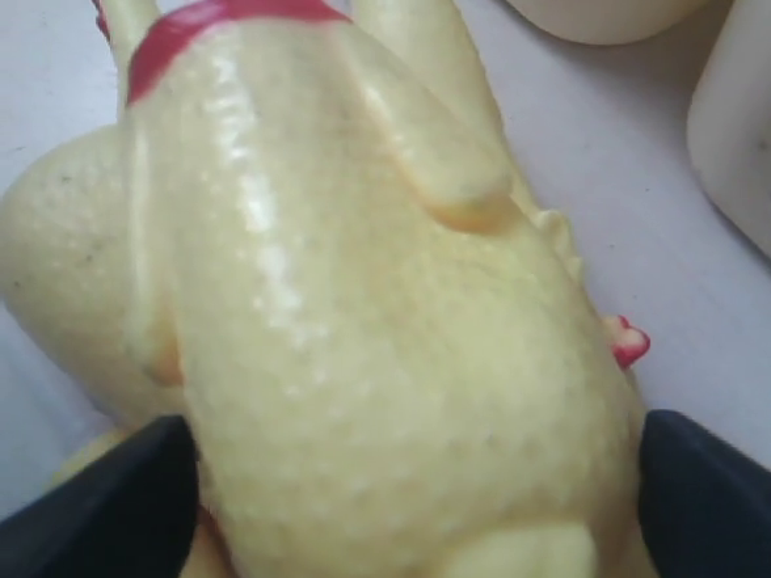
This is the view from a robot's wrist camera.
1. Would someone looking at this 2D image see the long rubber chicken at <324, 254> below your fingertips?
No
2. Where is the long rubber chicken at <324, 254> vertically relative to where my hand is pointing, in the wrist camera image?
Up by 4 cm
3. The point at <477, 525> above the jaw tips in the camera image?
No
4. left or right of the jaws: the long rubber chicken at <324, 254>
Left
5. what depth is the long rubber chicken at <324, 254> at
Approximately 10 cm
